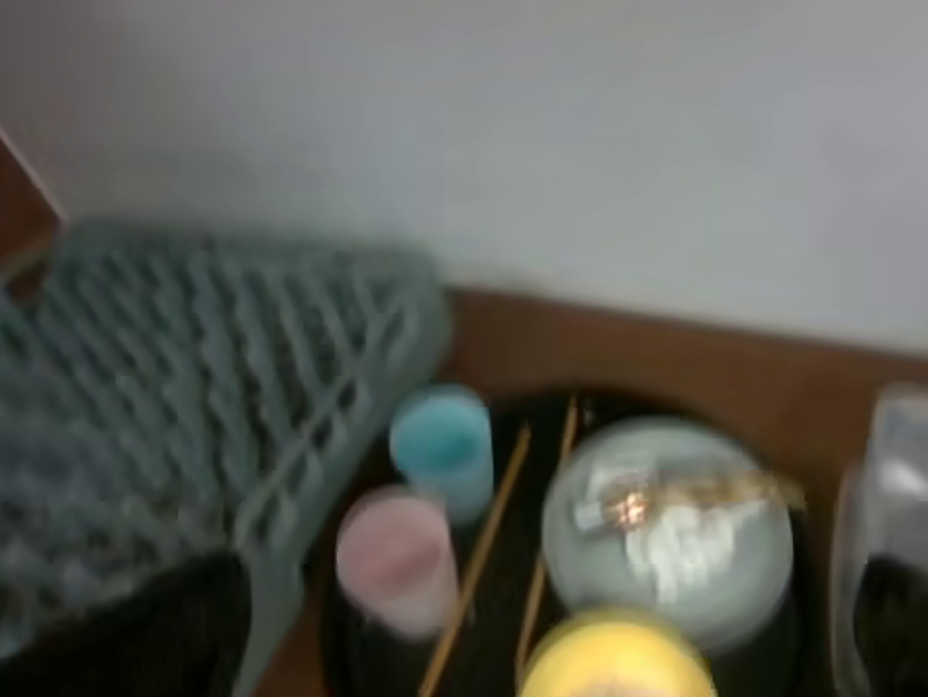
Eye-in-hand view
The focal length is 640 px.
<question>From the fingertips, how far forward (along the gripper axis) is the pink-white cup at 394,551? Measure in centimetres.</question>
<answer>27.1 cm.</answer>
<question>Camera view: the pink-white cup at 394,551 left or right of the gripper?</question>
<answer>Left.</answer>
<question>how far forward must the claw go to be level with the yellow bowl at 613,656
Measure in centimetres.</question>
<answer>22.3 cm.</answer>
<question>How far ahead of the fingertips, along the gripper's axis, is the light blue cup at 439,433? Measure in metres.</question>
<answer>0.364 m.</answer>
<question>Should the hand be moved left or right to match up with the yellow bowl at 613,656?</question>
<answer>Right.</answer>
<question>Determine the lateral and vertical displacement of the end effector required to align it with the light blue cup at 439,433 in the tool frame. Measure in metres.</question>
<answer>Left 0.090 m, down 0.201 m.</answer>
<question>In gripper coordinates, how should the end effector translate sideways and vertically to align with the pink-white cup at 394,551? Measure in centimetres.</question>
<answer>Left 10.9 cm, down 23.9 cm.</answer>
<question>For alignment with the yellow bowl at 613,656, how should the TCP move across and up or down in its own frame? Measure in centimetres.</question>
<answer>Right 4.1 cm, down 28.4 cm.</answer>
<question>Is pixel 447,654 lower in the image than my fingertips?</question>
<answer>Yes.</answer>
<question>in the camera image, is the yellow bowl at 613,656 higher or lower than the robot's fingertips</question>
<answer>Lower.</answer>
